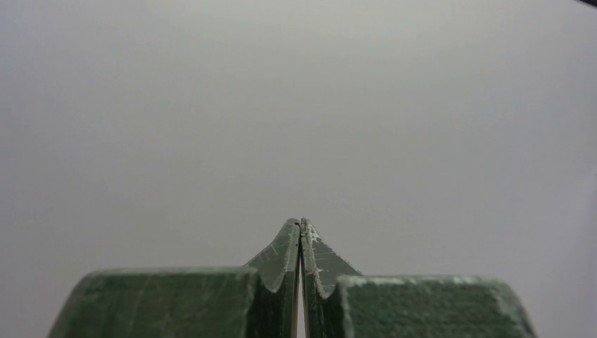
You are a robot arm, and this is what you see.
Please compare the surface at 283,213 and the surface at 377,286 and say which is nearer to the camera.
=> surface at 377,286
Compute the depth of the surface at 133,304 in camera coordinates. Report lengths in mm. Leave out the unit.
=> 31
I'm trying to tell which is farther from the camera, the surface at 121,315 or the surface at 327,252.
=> surface at 327,252
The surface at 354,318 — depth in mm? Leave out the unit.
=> 31
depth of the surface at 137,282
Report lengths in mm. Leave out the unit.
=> 33
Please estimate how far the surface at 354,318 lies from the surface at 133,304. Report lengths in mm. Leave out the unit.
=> 23
